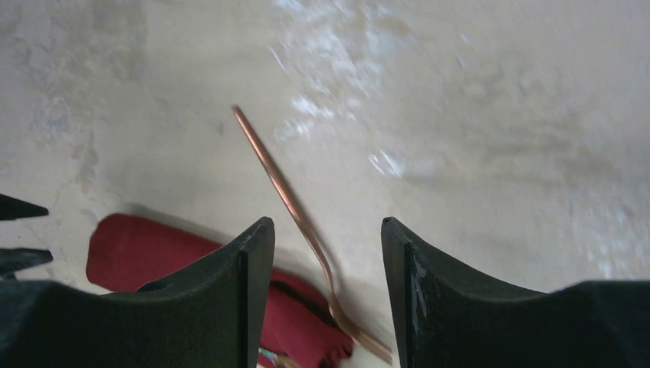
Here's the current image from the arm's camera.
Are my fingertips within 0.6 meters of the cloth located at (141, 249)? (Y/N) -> Y.
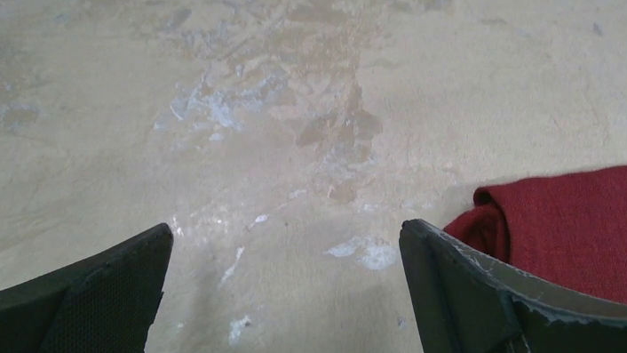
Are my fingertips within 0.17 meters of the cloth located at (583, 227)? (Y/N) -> Y.
